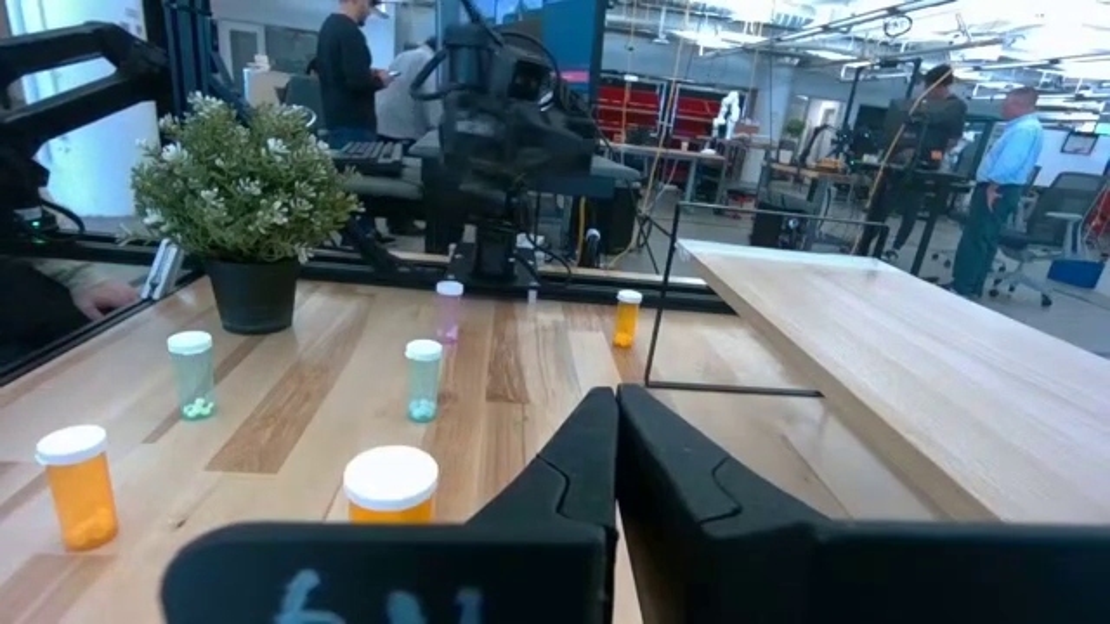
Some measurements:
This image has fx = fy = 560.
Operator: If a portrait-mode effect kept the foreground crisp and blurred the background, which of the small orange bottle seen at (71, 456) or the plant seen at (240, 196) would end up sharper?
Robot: the small orange bottle
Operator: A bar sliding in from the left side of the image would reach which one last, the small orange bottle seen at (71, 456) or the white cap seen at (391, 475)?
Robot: the white cap
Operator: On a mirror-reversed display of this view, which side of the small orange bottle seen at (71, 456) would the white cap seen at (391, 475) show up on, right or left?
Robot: left
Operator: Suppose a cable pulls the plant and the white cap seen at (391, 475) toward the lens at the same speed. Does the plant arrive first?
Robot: no
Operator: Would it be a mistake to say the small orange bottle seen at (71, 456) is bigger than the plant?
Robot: yes
